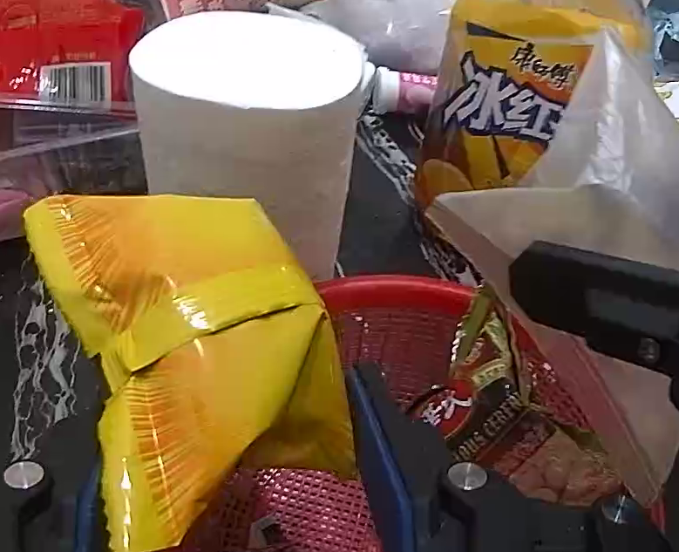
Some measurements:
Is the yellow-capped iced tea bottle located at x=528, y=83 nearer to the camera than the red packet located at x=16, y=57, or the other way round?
The yellow-capped iced tea bottle
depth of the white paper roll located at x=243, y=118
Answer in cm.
13.8 cm
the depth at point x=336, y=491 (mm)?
198 mm
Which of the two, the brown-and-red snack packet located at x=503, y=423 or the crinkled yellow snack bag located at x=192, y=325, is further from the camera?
The brown-and-red snack packet
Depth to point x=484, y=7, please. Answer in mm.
193 mm
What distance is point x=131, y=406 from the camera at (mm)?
80 mm
